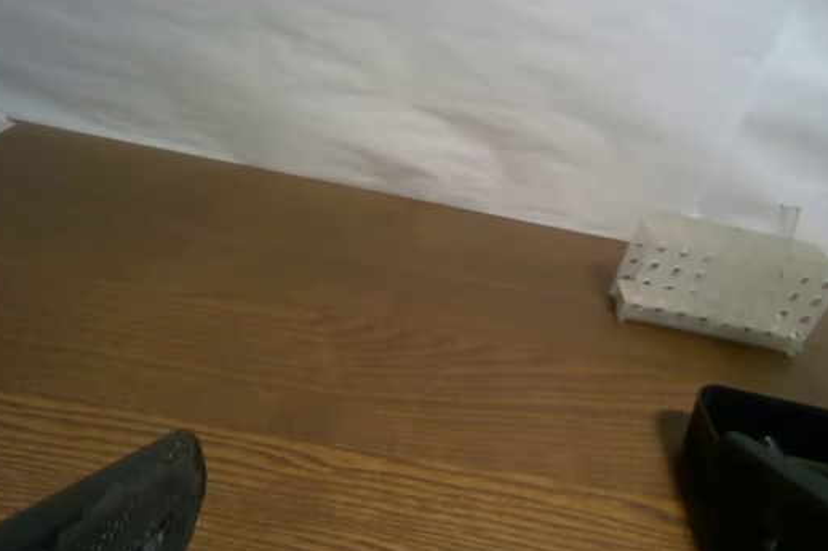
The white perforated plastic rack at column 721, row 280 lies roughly 43.7 centimetres from the fingertips.
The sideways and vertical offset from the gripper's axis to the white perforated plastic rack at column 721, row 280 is 21.8 centimetres to the right and 13.8 centimetres down.
